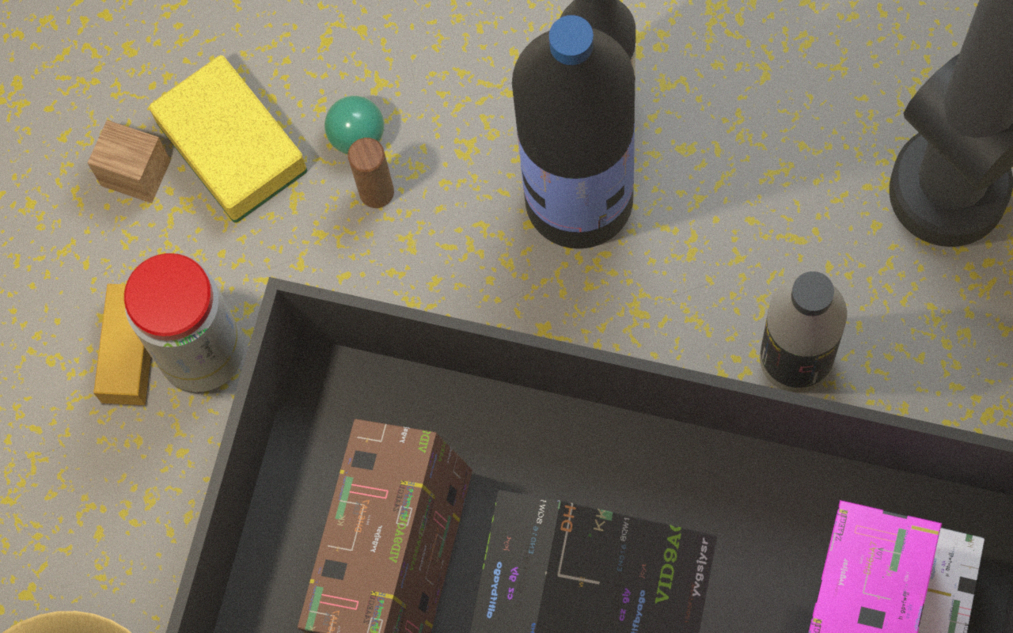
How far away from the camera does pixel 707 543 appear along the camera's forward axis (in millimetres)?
1601

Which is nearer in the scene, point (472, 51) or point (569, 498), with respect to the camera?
point (569, 498)

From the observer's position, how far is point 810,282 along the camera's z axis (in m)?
1.65

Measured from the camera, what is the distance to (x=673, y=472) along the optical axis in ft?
5.84

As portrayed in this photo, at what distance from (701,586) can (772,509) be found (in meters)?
0.19

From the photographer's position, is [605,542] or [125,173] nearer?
[605,542]

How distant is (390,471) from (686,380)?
0.746 feet

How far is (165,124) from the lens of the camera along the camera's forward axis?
1.86 m

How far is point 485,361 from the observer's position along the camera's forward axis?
1.77 m

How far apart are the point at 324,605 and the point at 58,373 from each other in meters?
0.33

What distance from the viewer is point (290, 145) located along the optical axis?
6.053 feet

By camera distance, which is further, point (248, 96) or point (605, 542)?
point (248, 96)

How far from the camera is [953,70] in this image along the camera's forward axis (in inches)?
64.87

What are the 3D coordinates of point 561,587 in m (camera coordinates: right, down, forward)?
(0.036, 0.178, 1.505)

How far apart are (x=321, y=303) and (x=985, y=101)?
509mm

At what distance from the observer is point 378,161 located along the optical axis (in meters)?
1.79

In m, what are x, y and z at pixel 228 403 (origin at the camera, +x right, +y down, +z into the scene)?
(-0.220, 0.069, 1.819)

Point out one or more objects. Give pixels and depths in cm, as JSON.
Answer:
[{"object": "ball", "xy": [353, 122], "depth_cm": 183.6}, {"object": "bottle", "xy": [575, 133], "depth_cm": 162.0}]
